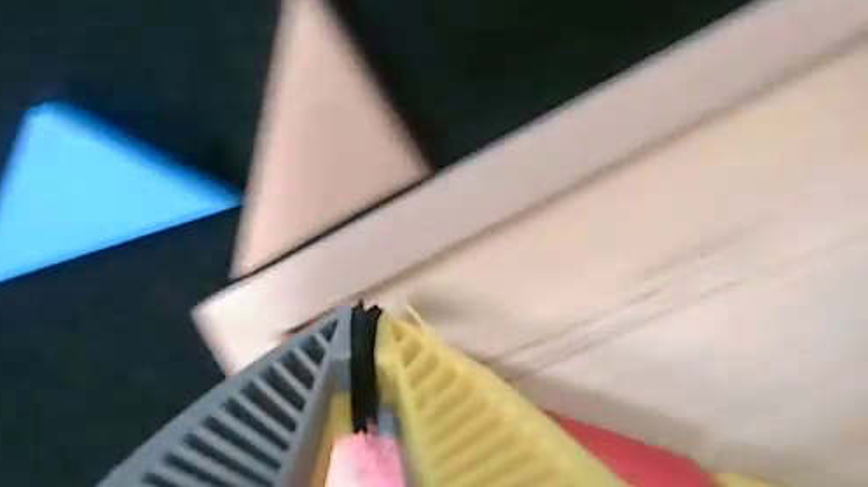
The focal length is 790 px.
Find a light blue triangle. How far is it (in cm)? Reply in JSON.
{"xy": [81, 192], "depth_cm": 11.7}
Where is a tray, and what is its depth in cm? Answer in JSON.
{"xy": [771, 205], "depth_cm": 11.5}
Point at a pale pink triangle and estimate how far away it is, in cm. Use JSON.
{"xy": [320, 137], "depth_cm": 11.2}
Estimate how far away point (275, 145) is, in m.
0.113
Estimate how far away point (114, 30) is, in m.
0.119
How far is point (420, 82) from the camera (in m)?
0.116
